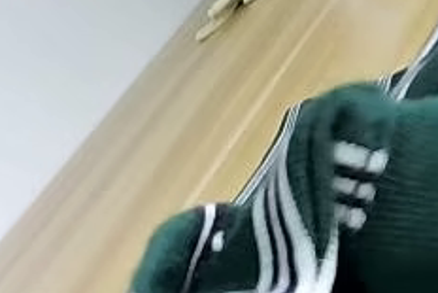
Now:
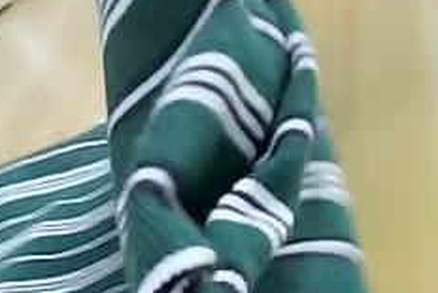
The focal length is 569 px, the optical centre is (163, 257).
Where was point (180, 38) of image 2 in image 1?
moved
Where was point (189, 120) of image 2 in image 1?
moved
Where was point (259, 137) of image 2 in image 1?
moved
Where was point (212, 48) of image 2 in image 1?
moved
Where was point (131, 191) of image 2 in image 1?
moved
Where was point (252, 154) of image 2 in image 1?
moved
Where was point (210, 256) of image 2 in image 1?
moved
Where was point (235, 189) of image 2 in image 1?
moved
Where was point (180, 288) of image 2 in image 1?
moved
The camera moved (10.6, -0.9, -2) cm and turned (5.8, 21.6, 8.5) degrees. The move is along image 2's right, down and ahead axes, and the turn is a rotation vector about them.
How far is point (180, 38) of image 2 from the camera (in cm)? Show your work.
Same point in image 1: it moved, so can't triangulate
Depth ≈ 11.2 cm
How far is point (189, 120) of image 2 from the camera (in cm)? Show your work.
Same point in image 1: it moved, so can't triangulate
Depth ≈ 10.1 cm
